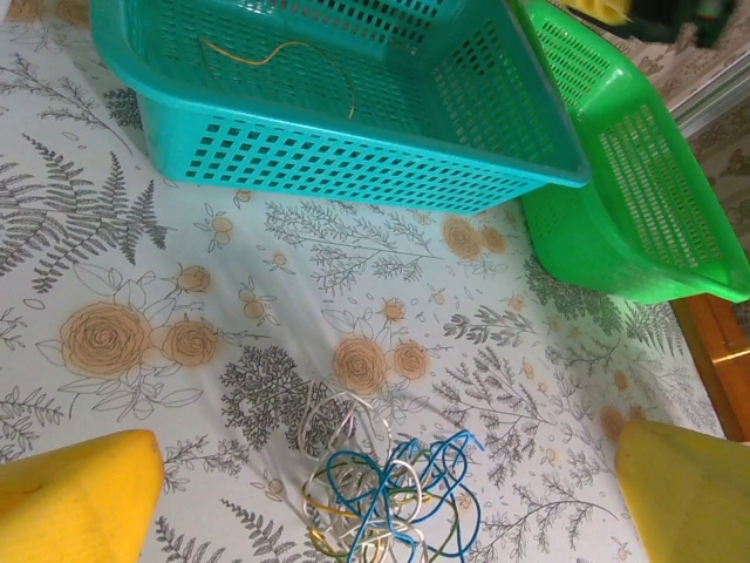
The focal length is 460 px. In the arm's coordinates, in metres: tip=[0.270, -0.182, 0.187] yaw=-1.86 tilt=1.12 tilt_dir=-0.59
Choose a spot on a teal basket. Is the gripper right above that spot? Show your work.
Teal basket: pixel (459, 128)
Spot straight below the gripper: (201, 524)
Gap right in the image ≈ 0.174 m
Gap up in the image ≈ 0.359 m
Image right, in the arm's axes = (cos(yaw), sin(yaw)) = (cos(-1.86), sin(-1.86)) = (-0.285, -0.958)
Image up, in the arm's axes = (-sin(yaw), cos(yaw)) = (0.958, -0.285)
Move = gap right · image right + gap up · image up = 0.174 · (-0.285, -0.958) + 0.359 · (0.958, -0.285) = (0.294, -0.269) m
New position = tip + move = (0.270, -0.182) + (0.294, -0.269) = (0.564, -0.451) m
Distance to move = √(0.294² + (-0.269)²) = 0.398 m
Lined up (within 0.02 m)? 0.398 ≥ 0.02, so no
